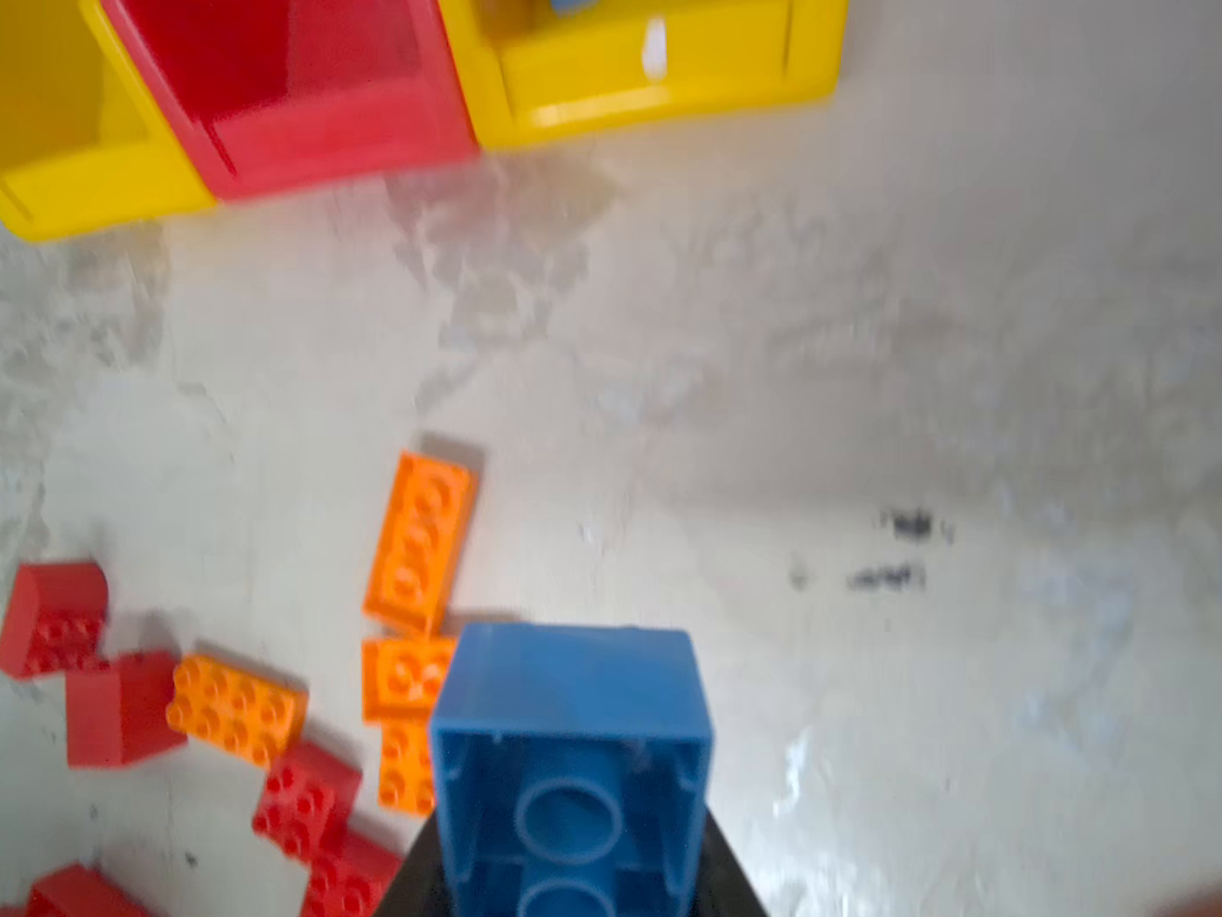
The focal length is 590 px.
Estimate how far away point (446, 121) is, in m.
0.208
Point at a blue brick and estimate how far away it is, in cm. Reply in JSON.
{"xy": [602, 700], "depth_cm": 6.6}
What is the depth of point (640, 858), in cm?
7.6
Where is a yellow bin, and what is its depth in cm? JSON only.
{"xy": [654, 54], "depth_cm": 18.5}
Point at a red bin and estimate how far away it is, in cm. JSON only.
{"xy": [346, 65], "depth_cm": 26.3}
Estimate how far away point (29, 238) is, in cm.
28.1
